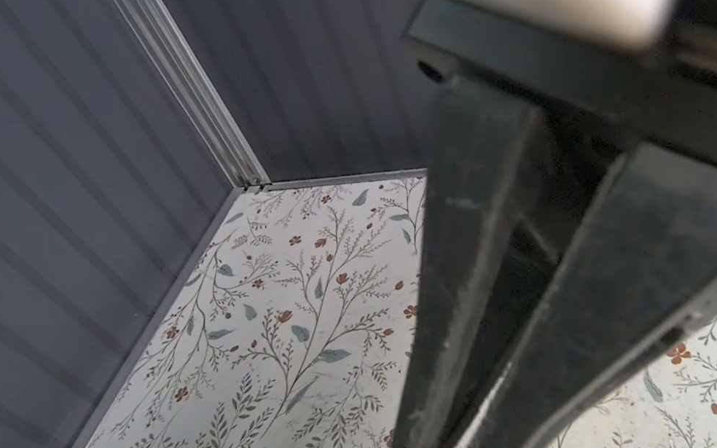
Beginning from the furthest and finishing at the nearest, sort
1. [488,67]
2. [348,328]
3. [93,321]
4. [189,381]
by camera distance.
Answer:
1. [93,321]
2. [189,381]
3. [348,328]
4. [488,67]

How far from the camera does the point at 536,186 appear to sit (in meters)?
0.088

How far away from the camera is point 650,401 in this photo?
34.5cm

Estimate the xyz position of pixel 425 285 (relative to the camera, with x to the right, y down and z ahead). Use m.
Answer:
(0.013, 0.011, 0.092)

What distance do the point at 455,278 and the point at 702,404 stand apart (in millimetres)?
363

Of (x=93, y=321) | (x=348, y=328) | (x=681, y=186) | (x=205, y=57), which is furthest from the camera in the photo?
(x=205, y=57)

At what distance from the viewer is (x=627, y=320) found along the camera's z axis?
0.219 ft

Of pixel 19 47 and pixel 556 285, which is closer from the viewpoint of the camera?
pixel 556 285

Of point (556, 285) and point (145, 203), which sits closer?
point (556, 285)

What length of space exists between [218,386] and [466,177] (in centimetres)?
50.2

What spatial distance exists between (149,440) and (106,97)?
0.378 meters

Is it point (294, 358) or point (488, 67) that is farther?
point (294, 358)

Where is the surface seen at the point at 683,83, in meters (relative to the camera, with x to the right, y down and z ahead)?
(0.047, -0.019, 0.066)

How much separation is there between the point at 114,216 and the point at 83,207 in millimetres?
38

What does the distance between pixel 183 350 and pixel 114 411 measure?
0.086 metres

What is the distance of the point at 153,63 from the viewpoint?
28.41 inches

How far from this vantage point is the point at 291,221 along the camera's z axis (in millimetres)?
689

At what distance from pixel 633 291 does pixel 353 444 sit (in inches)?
15.67

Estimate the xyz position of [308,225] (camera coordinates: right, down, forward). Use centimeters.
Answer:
(-6.0, 0.5, 66.7)

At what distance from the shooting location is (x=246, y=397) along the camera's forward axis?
50.5 centimetres

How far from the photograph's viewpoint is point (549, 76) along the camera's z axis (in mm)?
78

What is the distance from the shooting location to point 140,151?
69.2cm

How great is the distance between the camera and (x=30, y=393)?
548mm
